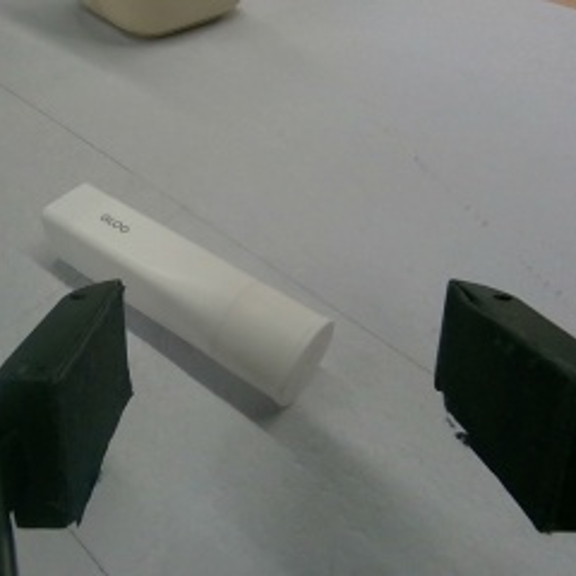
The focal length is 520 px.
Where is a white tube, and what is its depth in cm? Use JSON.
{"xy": [193, 289], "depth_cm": 13.5}
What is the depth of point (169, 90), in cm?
23.9
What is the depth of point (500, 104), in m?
0.24
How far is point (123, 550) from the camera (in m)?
0.11
